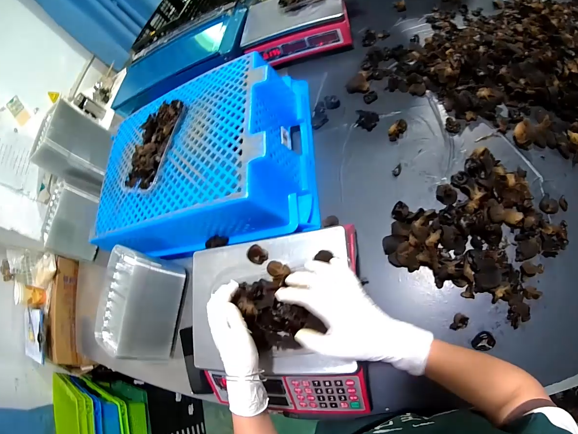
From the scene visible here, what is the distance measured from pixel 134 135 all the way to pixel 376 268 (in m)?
0.656

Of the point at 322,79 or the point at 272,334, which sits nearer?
the point at 272,334

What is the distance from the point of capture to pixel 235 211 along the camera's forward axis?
51.5 centimetres

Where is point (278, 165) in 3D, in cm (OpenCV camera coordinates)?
(-1.9, -8.9, 50.9)

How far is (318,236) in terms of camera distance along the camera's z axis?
0.455m

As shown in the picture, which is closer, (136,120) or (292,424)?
(136,120)

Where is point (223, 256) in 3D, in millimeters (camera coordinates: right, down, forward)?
(-118, 72, 527)

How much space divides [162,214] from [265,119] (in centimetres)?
27.1

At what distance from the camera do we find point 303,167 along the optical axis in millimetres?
594

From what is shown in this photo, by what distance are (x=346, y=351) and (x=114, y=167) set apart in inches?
27.14

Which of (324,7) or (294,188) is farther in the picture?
(324,7)

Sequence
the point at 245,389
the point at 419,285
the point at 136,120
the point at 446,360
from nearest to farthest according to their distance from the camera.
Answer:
the point at 446,360
the point at 245,389
the point at 419,285
the point at 136,120

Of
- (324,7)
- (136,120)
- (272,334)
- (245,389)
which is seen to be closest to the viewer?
(245,389)

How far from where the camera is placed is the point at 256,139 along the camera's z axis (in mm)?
489

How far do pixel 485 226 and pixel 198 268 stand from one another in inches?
19.60

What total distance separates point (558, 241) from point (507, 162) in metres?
0.175

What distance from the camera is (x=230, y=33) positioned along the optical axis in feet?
2.263

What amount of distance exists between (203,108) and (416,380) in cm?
64.2

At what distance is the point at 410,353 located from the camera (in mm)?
282

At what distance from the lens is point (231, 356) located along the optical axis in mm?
362

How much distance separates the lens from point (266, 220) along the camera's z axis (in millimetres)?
564

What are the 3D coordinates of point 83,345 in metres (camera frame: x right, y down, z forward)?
(-0.784, 0.479, 0.851)

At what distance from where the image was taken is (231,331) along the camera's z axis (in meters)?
0.366
